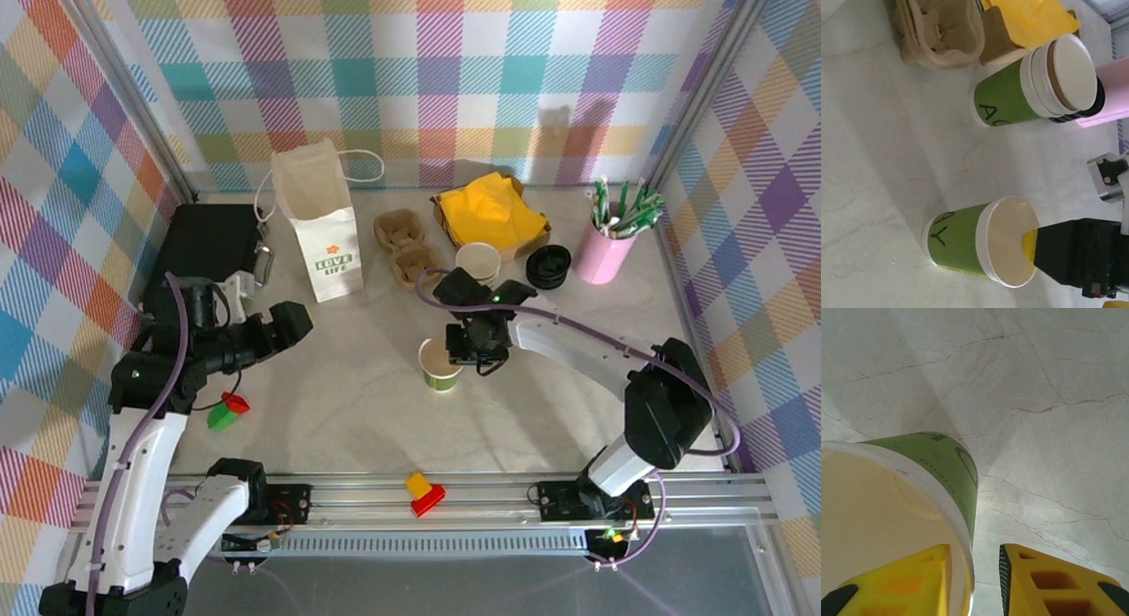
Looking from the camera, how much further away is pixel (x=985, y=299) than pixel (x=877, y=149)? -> Pixel (x=985, y=299) sits 81mm further back.
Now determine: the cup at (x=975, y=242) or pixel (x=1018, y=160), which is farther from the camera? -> Looks like pixel (x=1018, y=160).
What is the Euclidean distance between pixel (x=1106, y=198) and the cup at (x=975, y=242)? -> About 126mm, straight-line.
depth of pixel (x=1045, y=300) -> Approximately 566mm.
